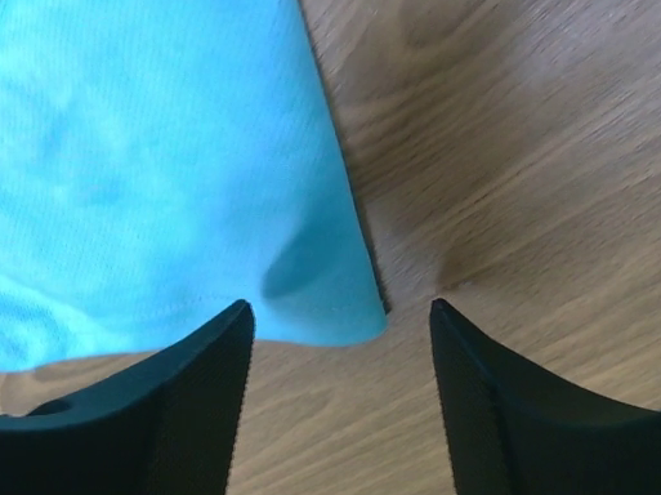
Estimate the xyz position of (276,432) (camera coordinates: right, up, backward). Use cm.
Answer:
(-2.2, -7.5, -20.7)

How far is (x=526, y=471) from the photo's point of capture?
63 millimetres

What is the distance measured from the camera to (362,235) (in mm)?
152

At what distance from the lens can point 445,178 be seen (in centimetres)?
13.8

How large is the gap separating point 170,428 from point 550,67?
4.48 inches

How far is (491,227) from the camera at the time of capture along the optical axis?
143 mm

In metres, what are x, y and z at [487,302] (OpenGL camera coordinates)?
(0.049, -0.017, -0.156)

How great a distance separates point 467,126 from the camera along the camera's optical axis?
13.0 cm

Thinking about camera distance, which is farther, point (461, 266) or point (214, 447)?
point (461, 266)

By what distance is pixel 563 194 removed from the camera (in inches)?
5.26

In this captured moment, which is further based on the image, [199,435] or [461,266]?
[461,266]

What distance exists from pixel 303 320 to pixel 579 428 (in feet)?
0.406

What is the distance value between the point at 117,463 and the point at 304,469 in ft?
0.530

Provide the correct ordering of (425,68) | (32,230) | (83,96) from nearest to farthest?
1. (425,68)
2. (83,96)
3. (32,230)

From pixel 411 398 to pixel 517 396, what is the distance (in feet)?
0.362

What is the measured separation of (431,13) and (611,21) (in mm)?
41

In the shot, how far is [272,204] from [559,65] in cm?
8.5

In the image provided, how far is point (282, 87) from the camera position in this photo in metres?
0.131

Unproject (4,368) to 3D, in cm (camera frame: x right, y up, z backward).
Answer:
(-12.2, -4.5, -19.5)

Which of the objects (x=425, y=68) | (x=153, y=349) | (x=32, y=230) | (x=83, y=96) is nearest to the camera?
(x=425, y=68)

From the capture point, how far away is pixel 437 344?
0.137 m

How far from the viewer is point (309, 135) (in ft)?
0.448

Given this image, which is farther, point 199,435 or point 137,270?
point 137,270
